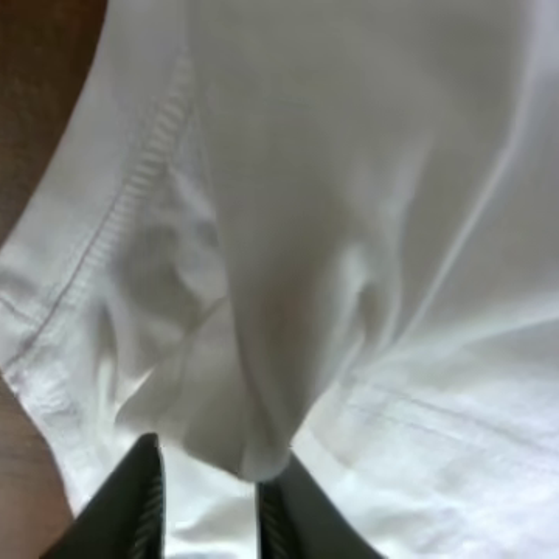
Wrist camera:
In the gripper's frame, the white fabric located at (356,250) sits relative to its pointing line, up or down, at 2.7 cm up.
Aligning the TCP with the white fabric requires a shift to the right.
The scene depth at the white fabric is 11.8 cm.
